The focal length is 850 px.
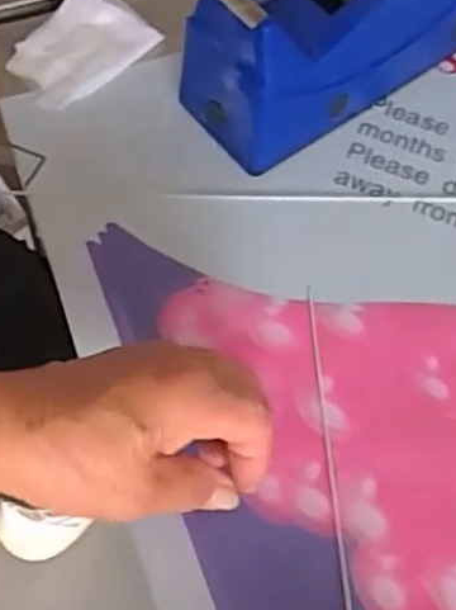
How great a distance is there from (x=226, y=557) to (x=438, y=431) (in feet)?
0.38

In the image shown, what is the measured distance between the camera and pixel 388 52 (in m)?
0.45

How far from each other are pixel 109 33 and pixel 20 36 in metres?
0.06

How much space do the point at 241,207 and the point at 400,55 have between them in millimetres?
118

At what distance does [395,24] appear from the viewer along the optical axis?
0.44 m

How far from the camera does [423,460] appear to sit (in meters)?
0.40

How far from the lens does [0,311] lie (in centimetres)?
44.9

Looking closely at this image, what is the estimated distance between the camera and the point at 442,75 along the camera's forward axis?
1.657 feet

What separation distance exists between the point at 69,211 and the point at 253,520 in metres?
0.19

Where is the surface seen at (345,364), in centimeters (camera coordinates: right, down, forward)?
(5.5, 2.8, 42.0)

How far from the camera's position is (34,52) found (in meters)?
0.49

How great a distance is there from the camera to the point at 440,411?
412mm

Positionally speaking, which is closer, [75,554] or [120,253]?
[120,253]

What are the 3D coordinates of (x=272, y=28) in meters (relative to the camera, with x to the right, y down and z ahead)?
(0.020, -0.126, 0.389)

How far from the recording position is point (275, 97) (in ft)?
1.36

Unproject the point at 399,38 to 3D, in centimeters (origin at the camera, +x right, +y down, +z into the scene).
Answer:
(8.8, -13.8, 45.0)

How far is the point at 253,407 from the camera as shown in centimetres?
34.2

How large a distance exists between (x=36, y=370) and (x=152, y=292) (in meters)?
0.12

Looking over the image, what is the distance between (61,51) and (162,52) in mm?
60
